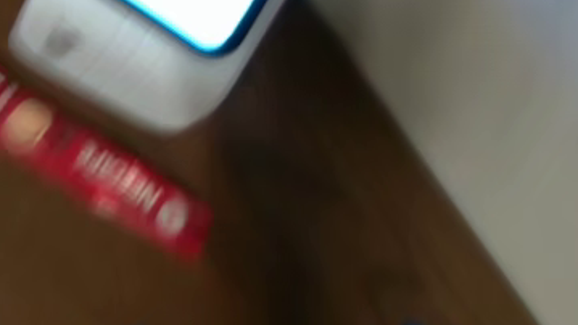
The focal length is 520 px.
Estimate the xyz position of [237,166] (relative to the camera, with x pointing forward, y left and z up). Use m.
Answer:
(0.303, 0.030, -0.003)

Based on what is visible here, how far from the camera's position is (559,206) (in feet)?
1.076

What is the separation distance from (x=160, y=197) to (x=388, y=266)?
174 mm

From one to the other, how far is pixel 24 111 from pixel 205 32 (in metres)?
0.098

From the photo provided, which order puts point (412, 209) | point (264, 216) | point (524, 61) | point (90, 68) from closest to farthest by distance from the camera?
point (90, 68), point (524, 61), point (264, 216), point (412, 209)

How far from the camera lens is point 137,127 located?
0.888ft

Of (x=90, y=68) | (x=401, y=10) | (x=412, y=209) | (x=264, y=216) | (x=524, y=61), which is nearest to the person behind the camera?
(x=90, y=68)

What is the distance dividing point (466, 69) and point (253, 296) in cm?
17.6

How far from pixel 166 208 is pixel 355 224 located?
0.133m

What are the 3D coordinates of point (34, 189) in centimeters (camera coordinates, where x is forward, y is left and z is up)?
(24.1, 12.1, -1.3)

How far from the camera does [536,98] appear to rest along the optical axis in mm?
278

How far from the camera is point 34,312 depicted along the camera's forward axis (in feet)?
0.785

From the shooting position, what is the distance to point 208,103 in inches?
8.81

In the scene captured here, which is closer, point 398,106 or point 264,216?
point 264,216

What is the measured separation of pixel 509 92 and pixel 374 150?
0.101 meters

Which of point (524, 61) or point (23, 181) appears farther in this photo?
point (524, 61)

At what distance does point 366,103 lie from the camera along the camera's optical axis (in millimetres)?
359

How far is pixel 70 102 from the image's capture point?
252 millimetres

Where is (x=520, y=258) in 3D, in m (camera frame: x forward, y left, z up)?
(0.397, -0.173, -0.072)

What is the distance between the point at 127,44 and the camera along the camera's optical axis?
8.04 inches

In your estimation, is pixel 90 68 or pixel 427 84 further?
pixel 427 84

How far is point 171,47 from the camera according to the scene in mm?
211

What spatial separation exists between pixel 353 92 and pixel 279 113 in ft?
0.200
